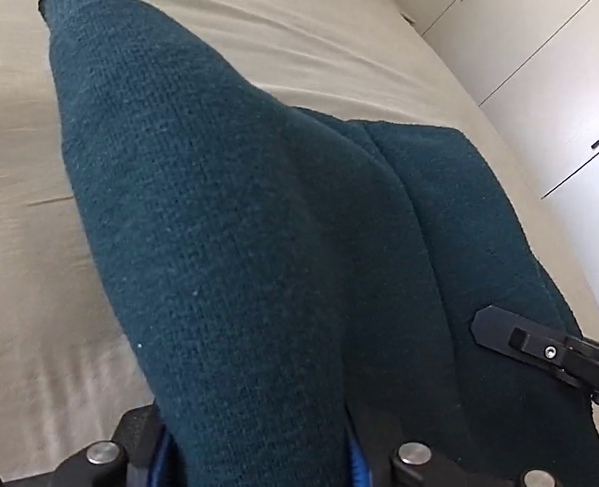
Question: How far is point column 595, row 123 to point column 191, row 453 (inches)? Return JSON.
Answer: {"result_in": 71.2}

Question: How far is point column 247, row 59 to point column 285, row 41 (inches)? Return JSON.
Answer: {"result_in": 4.6}

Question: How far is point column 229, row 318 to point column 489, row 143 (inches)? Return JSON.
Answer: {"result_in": 36.6}

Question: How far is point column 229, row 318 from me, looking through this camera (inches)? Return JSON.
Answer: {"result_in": 3.7}

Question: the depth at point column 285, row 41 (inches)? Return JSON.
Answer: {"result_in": 21.1}

